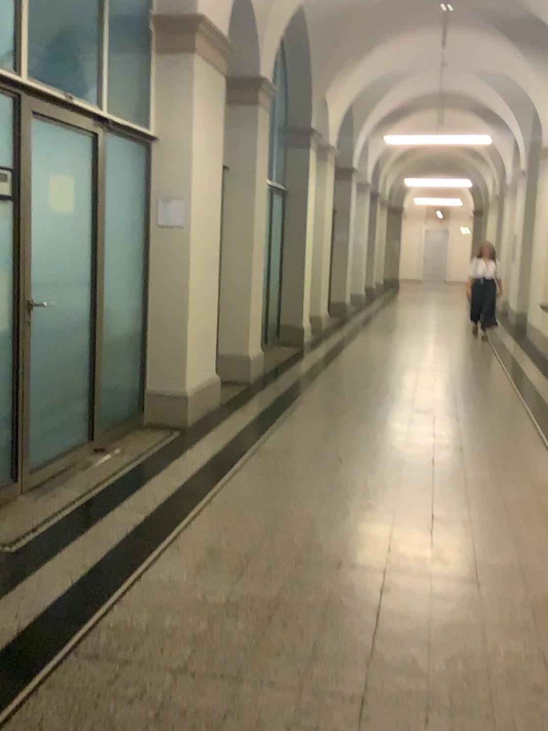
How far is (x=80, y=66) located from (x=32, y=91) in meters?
0.90

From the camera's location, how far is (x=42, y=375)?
4583 mm

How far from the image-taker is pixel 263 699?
8.18 feet

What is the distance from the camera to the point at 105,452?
16.4 feet

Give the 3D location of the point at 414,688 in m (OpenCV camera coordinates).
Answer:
(0.45, 1.03, 2.58)

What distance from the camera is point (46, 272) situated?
4526 mm

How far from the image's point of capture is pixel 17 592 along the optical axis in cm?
313

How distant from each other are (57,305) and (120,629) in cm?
238

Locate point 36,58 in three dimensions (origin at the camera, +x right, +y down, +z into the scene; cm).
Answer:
(-136, -174, 436)

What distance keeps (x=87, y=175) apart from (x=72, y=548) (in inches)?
95.9

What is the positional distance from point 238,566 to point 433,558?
0.88 meters

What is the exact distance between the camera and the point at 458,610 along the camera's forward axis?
310 centimetres

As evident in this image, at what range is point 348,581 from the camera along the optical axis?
3.33 metres

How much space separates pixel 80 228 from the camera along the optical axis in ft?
16.2

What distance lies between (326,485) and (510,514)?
1011mm

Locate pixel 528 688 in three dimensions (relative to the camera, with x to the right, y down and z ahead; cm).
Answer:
(82, 104, 259)

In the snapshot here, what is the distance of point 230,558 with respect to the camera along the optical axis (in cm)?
351
